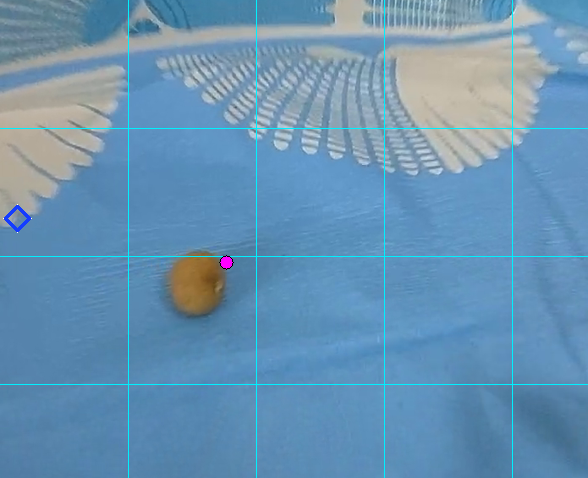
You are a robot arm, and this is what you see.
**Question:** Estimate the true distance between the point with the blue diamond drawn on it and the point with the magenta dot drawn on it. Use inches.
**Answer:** 4.7 inches

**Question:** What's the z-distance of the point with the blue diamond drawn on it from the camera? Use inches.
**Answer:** 12.6 inches

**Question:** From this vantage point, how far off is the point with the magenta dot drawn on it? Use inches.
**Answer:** 12.2 inches

